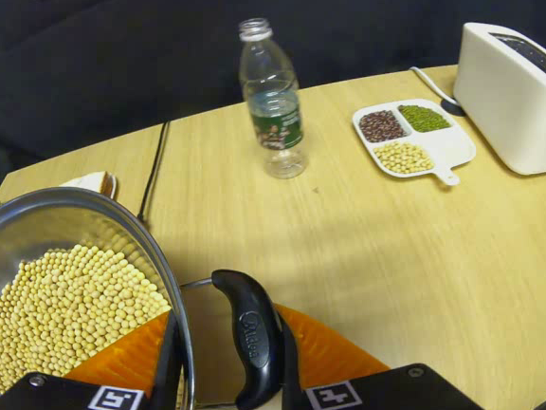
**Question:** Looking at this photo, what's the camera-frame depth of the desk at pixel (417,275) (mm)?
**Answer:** 282 mm

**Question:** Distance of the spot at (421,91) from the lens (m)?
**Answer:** 0.469 m

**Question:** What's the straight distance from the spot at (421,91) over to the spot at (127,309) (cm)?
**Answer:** 56.2 cm

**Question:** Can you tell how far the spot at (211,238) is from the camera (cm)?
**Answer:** 35.5 cm

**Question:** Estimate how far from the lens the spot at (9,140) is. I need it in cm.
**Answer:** 52.3 cm

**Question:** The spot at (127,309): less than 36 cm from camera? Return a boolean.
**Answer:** true

